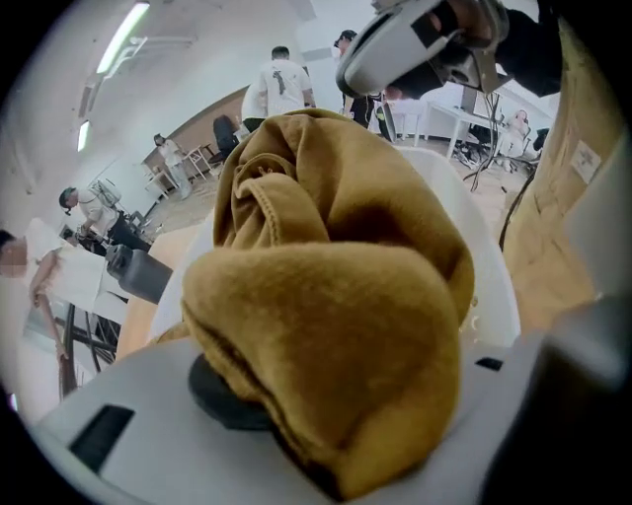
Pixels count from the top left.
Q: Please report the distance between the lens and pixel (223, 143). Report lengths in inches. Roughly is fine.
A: About 90 in.
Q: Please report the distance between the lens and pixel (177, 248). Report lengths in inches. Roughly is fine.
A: About 19 in.
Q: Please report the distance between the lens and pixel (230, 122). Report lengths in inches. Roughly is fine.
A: About 85 in.
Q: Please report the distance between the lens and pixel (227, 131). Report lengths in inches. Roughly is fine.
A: About 85 in.
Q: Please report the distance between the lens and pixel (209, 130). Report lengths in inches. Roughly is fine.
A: About 88 in.
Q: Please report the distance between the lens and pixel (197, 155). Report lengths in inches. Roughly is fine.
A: About 102 in.
